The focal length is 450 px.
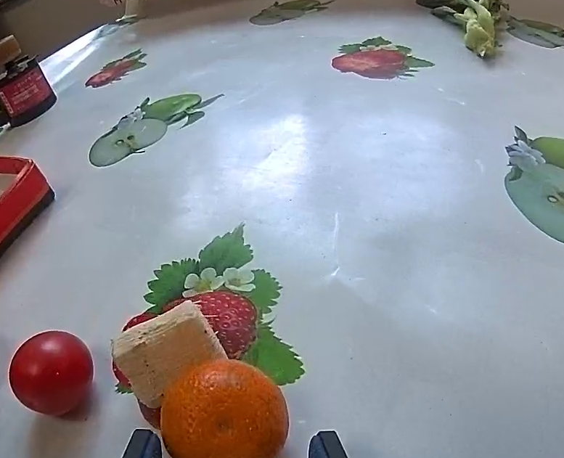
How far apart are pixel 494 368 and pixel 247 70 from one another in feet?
0.944

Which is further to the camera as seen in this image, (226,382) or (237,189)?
(237,189)

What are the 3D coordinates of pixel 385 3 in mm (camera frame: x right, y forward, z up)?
(118, 444, 255)

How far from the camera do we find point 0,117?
389mm

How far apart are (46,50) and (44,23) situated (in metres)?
0.149

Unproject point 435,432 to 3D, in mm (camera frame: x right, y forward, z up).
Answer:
(49, 121, -60)

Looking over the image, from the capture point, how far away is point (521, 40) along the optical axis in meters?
0.338

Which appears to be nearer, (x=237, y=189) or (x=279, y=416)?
(x=279, y=416)

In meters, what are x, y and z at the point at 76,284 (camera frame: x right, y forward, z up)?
(-0.098, 0.198, -0.024)

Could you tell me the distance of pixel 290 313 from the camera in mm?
164

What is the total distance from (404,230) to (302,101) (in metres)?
0.135

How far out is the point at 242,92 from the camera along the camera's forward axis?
31.3 centimetres

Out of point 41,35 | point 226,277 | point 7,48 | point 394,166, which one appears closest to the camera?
point 226,277

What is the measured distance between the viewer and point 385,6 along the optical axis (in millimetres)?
435

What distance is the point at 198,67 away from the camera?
1.231 ft

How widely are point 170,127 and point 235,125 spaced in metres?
0.050

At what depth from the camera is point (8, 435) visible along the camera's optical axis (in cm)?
14.1

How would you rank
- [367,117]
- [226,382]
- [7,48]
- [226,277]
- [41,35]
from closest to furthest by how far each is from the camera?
[226,382] < [226,277] < [367,117] < [7,48] < [41,35]

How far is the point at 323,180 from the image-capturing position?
0.219 meters

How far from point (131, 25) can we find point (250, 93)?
1.233 feet

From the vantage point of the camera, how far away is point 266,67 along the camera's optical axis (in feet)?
1.123

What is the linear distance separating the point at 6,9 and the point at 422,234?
2.193 metres
